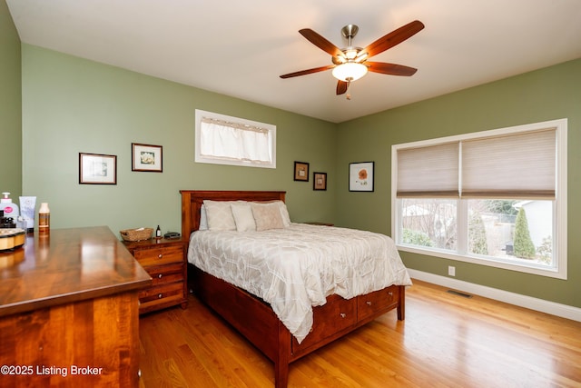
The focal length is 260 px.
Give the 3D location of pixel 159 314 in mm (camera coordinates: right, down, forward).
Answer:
(-1380, 1271, 2781)

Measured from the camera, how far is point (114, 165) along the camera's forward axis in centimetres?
291

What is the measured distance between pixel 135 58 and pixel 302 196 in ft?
9.91

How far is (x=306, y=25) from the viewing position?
218cm

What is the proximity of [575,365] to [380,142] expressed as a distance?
130 inches

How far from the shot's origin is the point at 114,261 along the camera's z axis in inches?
40.6

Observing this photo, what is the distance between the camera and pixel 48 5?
198cm

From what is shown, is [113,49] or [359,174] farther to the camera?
[359,174]

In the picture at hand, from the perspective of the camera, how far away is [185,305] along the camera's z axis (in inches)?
115

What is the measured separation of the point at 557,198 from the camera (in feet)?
9.26

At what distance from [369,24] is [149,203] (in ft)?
9.59

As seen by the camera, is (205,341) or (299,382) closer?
(299,382)

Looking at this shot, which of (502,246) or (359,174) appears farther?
(359,174)

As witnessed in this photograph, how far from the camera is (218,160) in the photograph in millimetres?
3699

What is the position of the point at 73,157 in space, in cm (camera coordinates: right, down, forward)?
(-221, -37, 270)

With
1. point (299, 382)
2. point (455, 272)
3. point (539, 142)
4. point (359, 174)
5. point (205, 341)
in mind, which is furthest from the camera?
point (359, 174)

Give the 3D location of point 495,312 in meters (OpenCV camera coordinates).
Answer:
(2.24, 1.29, 2.89)

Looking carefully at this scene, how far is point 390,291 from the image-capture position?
2.63 m

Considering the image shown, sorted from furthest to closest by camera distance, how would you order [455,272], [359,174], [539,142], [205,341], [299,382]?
[359,174], [455,272], [539,142], [205,341], [299,382]

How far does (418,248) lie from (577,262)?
1.65 m

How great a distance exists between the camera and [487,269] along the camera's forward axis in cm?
330

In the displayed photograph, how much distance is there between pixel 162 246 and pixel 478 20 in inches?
138

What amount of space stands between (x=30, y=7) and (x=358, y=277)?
3314 mm
